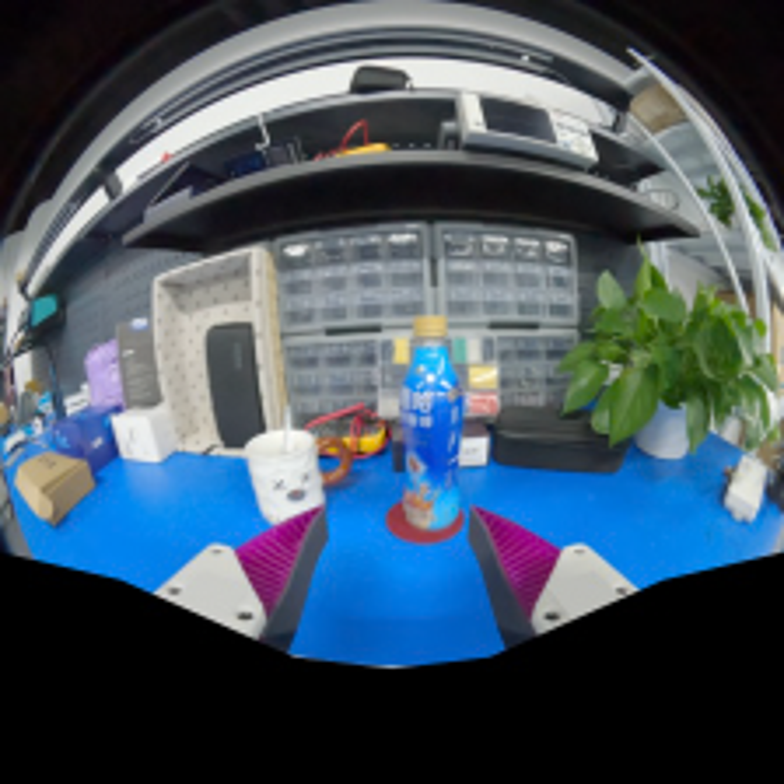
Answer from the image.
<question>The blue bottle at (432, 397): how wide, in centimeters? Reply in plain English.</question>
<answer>For the blue bottle at (432, 397), the width is 5.2 centimeters.</answer>
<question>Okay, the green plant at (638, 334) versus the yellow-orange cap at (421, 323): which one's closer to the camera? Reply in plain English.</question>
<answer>Of the green plant at (638, 334) and the yellow-orange cap at (421, 323), the shallower in depth is the yellow-orange cap.</answer>
